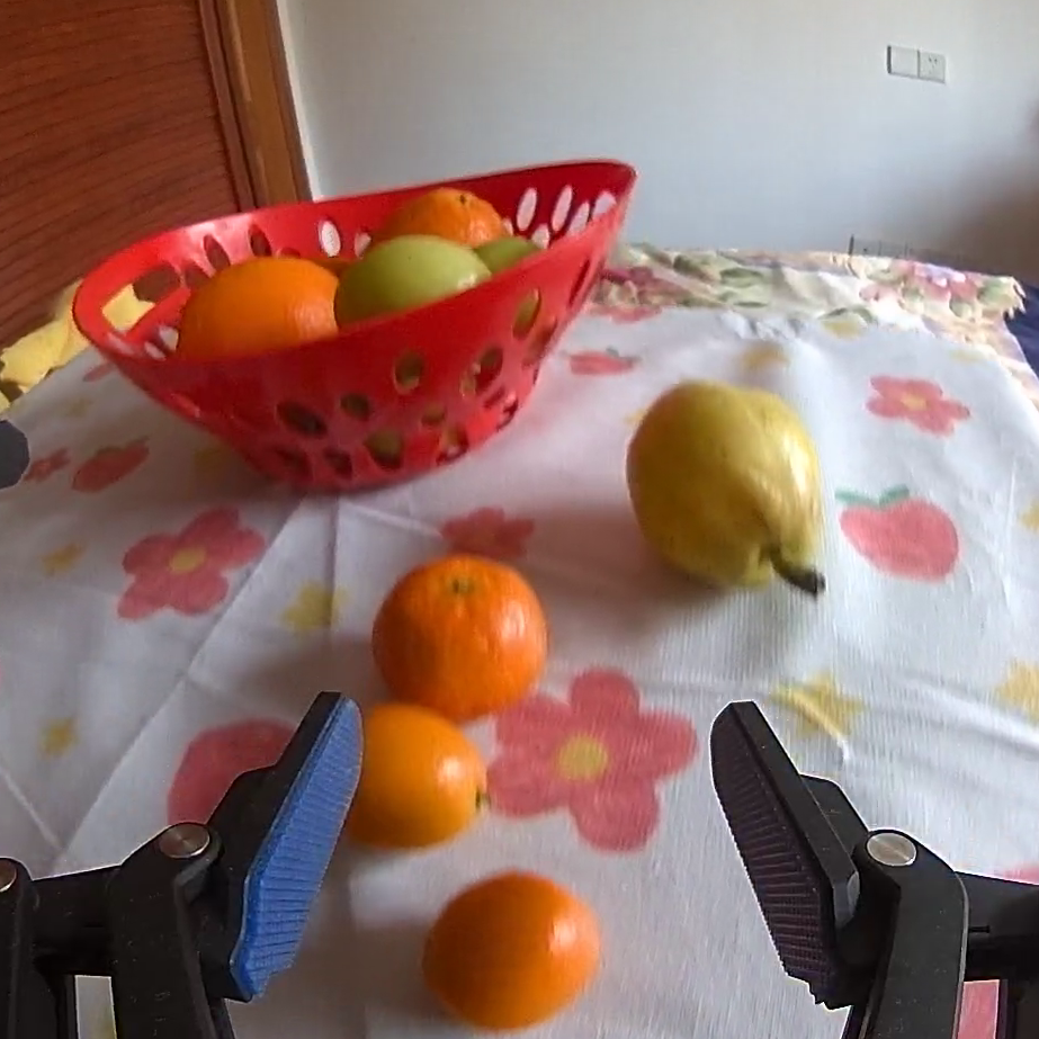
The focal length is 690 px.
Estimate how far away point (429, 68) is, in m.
1.787
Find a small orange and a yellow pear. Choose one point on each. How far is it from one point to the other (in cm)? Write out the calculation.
Small orange: at (511, 952), depth ≈ 11.0 cm
Yellow pear: at (723, 485), depth ≈ 18.5 cm
Difference across the image ≈ 10.5 cm
Depth difference = 18.5 - 11.0 = 7.5 cm
Straight-line distance = √(difference across the image² + depth difference²) = √(10.5² + 7.5²) = 12.9 cm
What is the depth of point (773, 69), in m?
1.523
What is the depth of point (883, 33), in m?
1.341
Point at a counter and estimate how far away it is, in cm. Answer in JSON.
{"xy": [948, 739], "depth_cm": 15.9}
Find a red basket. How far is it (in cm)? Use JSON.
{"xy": [374, 356], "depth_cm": 19.3}
